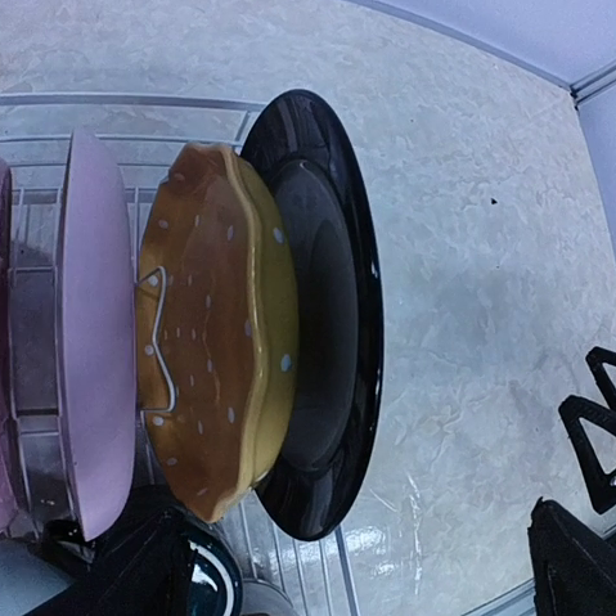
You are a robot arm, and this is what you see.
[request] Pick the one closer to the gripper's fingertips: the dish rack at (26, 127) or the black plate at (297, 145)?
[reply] the black plate
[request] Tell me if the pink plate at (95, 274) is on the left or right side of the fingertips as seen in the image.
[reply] left
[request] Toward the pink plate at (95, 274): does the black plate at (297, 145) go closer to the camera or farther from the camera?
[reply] closer
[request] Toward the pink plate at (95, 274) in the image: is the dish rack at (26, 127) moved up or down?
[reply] down
